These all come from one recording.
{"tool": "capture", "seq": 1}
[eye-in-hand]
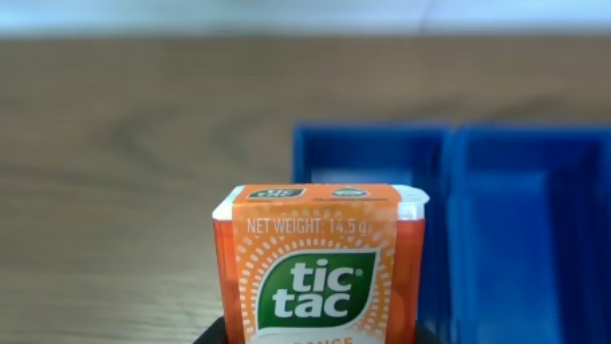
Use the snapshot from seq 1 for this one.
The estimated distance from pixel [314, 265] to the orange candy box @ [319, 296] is 6 mm.
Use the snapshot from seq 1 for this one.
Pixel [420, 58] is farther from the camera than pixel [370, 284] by 324 mm.
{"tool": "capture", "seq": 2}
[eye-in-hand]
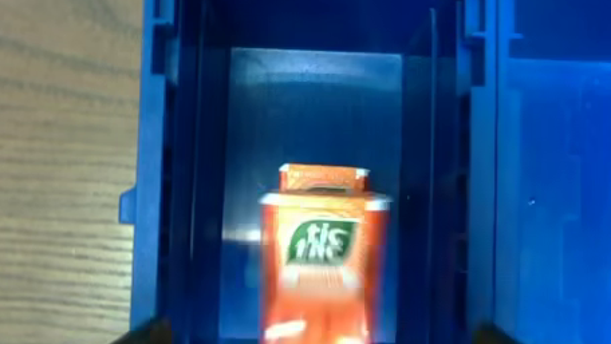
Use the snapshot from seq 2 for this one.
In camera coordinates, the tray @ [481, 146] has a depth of 124 mm.
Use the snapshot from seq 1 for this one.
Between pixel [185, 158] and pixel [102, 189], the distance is 72 mm.
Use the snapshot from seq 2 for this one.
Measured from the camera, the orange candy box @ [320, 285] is 153 mm away.
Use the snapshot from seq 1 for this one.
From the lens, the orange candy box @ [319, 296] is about 76 mm away.
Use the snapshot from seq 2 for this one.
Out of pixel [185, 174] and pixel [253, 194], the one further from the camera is pixel [253, 194].
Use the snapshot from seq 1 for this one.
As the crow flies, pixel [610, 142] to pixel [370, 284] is 295 mm.
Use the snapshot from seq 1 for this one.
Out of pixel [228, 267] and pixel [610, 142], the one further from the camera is pixel [610, 142].
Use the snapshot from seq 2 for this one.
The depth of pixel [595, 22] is 174 mm.
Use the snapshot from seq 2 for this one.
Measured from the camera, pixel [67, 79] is 209 mm away.
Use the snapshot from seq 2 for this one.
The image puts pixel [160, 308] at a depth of 117 mm.
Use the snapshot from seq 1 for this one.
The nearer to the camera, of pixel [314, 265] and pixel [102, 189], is pixel [314, 265].
